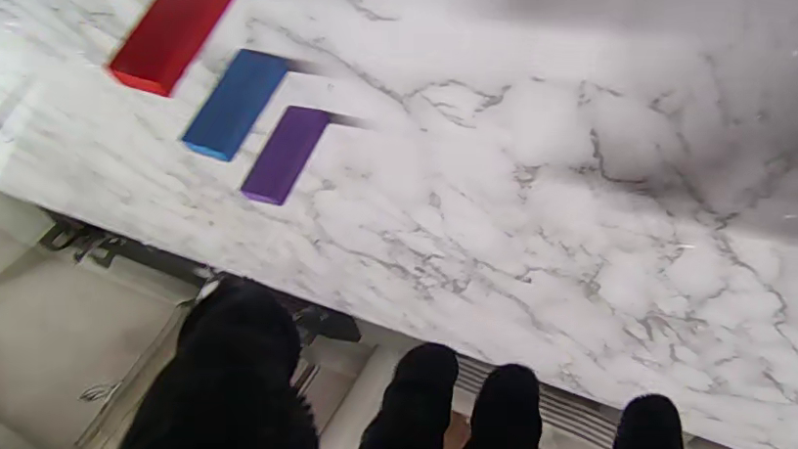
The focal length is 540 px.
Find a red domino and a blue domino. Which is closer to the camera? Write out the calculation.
Red domino: pixel (165, 41), depth ≈ 15.8 cm
Blue domino: pixel (256, 72), depth ≈ 19.5 cm
Compare the depths: 15.8 < 19.5
Closer: red domino
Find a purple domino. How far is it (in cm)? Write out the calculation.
Pixel: (300, 129)
Opposite edges: (259, 200), (311, 108)
Span in pixels = sqrt((311 - 259)^2 + (200 - 108)^2) = 106 px
Physical span ≈ 4.3 cm
Distance = focal length * physical span / span in pixels = 540 * 4.3 / 106 = 21.9 cm
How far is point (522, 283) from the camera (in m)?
0.314
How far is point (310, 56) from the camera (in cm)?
18.8
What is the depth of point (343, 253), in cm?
41.0
